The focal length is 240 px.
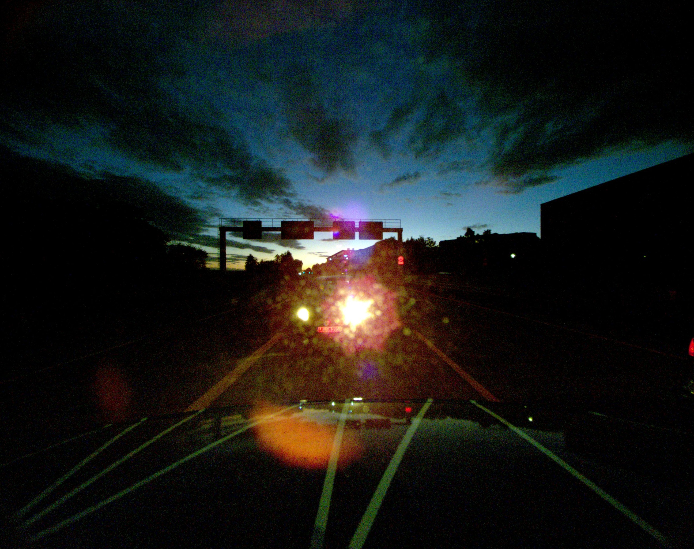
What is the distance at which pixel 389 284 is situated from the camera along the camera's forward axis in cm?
2789

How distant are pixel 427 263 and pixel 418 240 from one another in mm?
8935

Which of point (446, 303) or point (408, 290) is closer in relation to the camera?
point (446, 303)

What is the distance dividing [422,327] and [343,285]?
2.75 m

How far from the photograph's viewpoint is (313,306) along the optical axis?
18.3ft

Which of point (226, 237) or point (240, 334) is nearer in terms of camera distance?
point (240, 334)

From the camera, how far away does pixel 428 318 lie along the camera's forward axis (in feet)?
27.7

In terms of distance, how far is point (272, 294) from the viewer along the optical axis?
21596mm

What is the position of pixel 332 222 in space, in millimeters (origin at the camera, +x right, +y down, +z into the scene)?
(-1928, -6510, 29280)

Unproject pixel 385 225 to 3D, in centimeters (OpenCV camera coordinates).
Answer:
(447, -622, 2950)

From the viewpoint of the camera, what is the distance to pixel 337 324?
4924mm

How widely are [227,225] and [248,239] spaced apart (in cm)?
270

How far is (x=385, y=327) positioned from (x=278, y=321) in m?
3.97

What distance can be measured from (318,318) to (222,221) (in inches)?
1127

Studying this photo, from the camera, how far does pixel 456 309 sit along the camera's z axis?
1013 cm

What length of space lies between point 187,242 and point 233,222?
540 cm

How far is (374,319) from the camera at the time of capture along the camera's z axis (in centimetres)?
862

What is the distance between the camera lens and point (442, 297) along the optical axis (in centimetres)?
1418

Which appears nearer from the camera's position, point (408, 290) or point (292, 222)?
point (408, 290)

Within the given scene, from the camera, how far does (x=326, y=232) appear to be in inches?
1183

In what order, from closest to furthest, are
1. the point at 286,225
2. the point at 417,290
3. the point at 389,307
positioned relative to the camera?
the point at 389,307, the point at 417,290, the point at 286,225

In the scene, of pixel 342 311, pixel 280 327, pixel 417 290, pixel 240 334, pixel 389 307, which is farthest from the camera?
pixel 417 290

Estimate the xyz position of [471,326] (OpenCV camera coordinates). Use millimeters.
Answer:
(3630, 1431, 7176)
